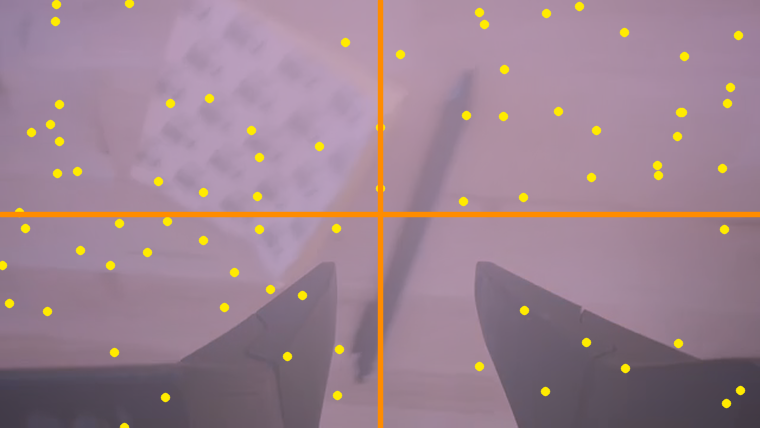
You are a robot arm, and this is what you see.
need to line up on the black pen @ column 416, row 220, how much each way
That's 0.4 centimeters right and 0.0 centimeters up.
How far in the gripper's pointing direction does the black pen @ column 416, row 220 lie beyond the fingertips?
Looks like 4.4 centimeters.
